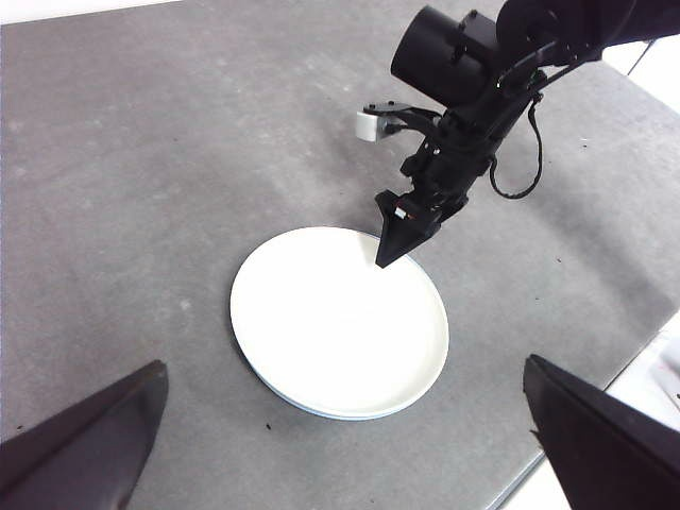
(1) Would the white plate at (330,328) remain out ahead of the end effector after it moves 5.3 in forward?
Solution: Yes.
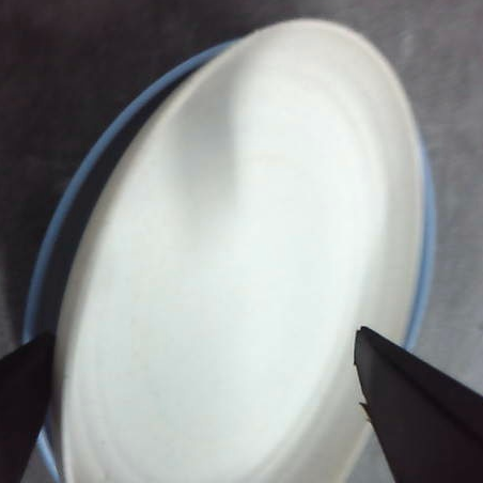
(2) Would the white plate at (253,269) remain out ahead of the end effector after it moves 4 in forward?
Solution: No.
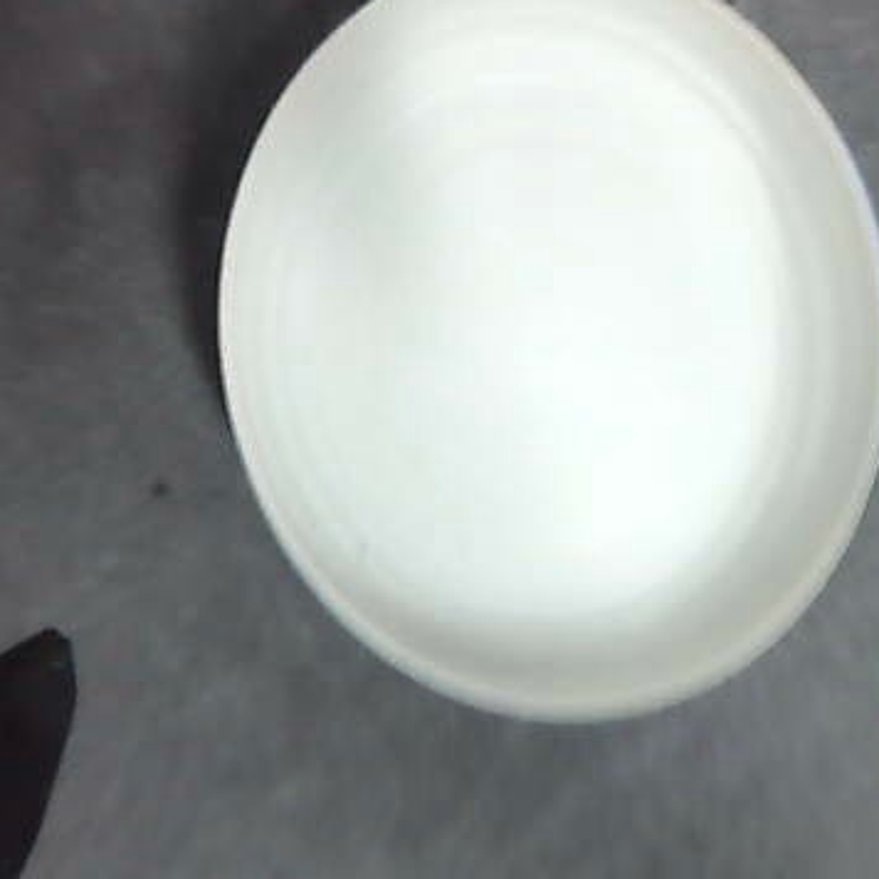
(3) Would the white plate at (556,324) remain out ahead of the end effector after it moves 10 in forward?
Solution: No.
